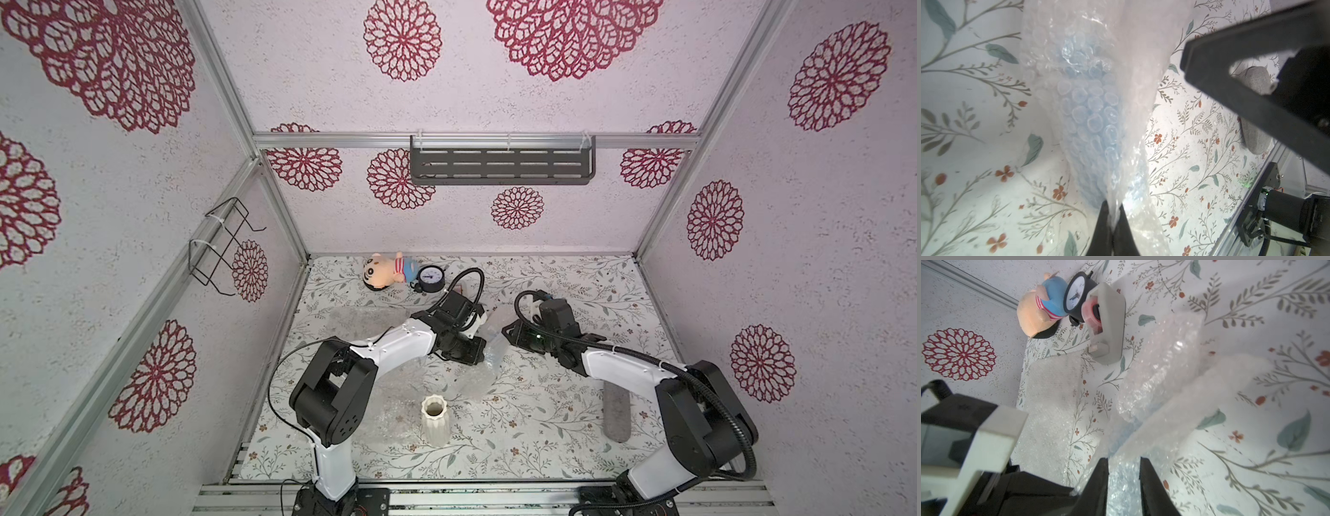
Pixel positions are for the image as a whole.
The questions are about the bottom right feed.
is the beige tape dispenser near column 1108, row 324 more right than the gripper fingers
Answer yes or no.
no
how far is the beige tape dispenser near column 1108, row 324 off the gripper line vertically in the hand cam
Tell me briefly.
About 6.7 centimeters up.
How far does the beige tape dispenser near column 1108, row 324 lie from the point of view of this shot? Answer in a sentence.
The camera is 23.2 centimeters from the beige tape dispenser near column 1108, row 324.
